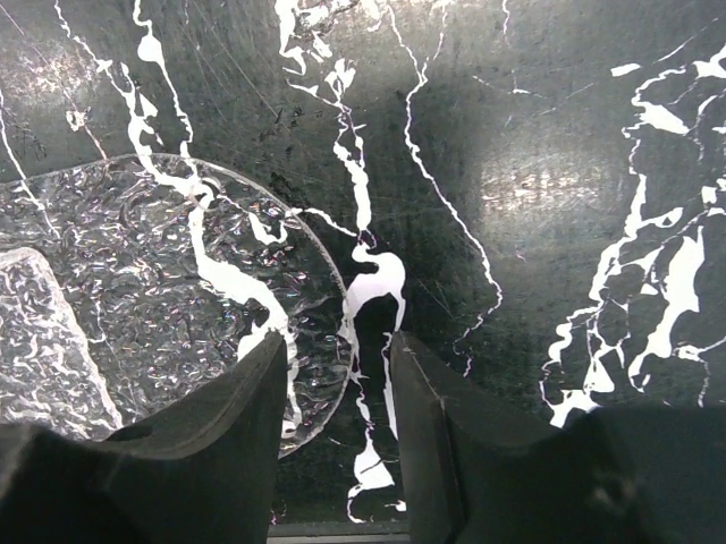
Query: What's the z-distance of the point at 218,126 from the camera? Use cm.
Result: 14.0 cm.
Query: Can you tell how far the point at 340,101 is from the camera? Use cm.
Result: 13.4 cm.
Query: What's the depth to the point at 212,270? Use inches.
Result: 6.1 in.
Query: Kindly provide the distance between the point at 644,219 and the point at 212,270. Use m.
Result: 0.128 m.
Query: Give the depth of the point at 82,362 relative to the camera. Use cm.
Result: 17.4 cm.
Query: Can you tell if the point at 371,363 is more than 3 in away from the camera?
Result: Yes.
